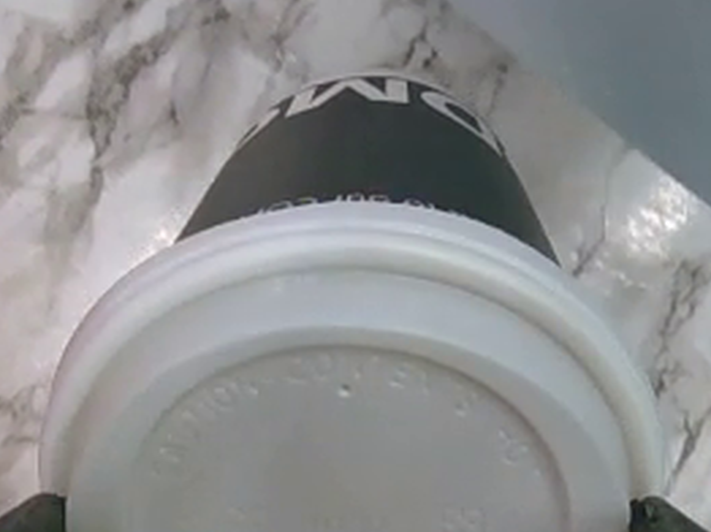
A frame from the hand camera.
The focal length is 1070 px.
### distance camera the spot at 259,438
Report lengths in mm.
approximately 138mm

### Camera-to-spot at 185,310 range, in mm?
approximately 136mm

### Roughly how far is the spot at 185,310 from the spot at 259,438 in the actual scene, in mm?
approximately 19mm

### Tell me if the spot at 538,527 is beyond 310mm from the camera. True or false?
false

### Can you tell how far the spot at 552,373 is from the camera, in mm?
approximately 134mm

### Quick one: depth of the spot at 381,519, in mm?
approximately 140mm

### I want to know how far the spot at 112,264 is from the camera. Report lengths in mm.
approximately 352mm

### I want to know how far the spot at 272,80 is from the camera. Report lengths in mm.
approximately 355mm

